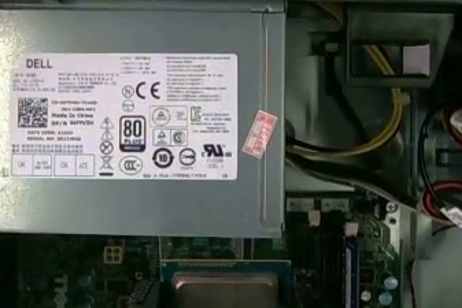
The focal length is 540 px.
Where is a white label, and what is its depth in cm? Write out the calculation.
Location: (93, 115)
Opposite edges: (11, 117), (236, 117)
Size in the image = 236 - 11 = 225 px
True size ~ 7.7 cm
Distance from the camera = focal length * true size / size in the image = 540 * 7.7 / 225 = 18.5 cm
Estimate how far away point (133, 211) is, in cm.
18.4
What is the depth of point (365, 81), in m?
0.19
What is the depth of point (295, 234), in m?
0.32
